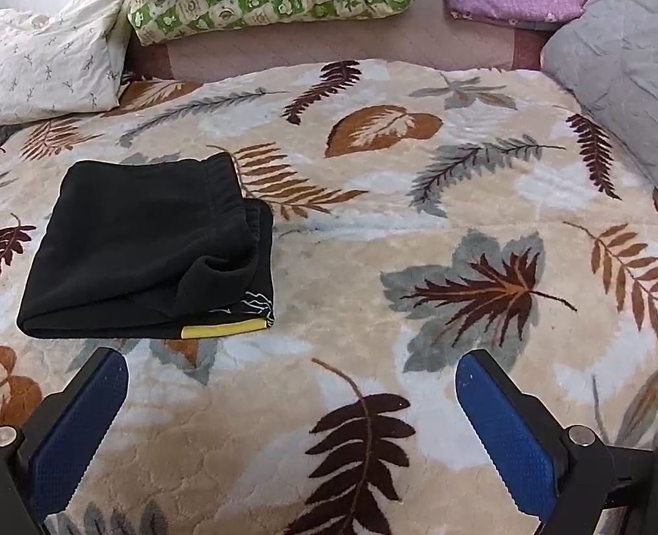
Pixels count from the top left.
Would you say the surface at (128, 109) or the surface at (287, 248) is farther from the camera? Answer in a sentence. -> Comparing how far the surface at (128, 109) and the surface at (287, 248) are from the camera, the farther is the surface at (128, 109).
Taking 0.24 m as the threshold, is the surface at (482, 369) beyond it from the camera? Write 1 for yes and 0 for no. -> 0
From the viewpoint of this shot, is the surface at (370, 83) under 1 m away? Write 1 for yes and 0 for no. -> 1
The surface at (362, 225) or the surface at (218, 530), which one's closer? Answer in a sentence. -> Of the surface at (218, 530) and the surface at (362, 225), the camera is closer to the surface at (218, 530).
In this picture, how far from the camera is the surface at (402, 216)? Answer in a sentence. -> The surface at (402, 216) is at a depth of 0.345 m.
